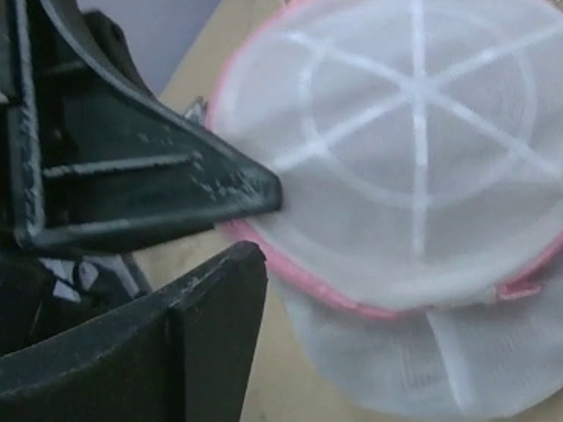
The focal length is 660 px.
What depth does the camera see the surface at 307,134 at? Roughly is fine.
25 centimetres
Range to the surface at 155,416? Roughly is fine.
10 centimetres
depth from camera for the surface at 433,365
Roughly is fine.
26 centimetres
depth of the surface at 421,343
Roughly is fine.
26 centimetres
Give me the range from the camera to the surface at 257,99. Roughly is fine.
26 centimetres
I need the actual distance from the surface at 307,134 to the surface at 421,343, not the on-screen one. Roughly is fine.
9 centimetres
